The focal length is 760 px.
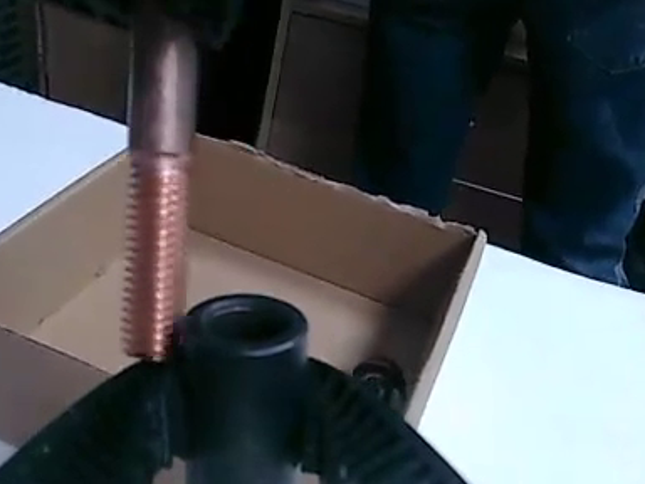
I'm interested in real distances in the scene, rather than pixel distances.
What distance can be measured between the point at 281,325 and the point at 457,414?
0.206 m

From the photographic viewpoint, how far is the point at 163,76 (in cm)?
11.2

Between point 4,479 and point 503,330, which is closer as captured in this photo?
point 4,479

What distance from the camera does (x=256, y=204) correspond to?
36.7 cm

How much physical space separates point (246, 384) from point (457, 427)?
20.9 centimetres

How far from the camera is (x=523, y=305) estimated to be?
384mm

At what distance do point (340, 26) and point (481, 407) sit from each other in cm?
108.2

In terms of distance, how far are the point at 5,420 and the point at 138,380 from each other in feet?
0.535

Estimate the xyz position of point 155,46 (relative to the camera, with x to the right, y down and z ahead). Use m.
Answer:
(-0.025, -0.029, 0.111)

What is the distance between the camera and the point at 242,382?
0.385ft

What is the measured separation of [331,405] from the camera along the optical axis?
0.395 feet

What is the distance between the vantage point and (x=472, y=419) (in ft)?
1.032

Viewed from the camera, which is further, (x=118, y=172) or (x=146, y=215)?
(x=118, y=172)

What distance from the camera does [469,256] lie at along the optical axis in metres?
0.327

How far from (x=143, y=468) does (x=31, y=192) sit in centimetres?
32.0

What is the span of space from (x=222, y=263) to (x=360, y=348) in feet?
0.272

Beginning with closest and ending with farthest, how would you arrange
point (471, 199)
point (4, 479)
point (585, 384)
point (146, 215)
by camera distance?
point (4, 479), point (146, 215), point (585, 384), point (471, 199)

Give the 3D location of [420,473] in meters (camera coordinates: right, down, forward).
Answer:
(0.013, 0.031, 0.102)

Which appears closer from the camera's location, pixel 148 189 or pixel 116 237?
pixel 148 189

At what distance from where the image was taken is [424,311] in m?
0.358

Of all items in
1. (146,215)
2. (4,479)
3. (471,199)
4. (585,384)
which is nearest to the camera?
(4,479)

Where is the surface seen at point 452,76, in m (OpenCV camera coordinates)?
(0.168, -0.214, 1.005)

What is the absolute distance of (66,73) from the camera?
1.601 metres
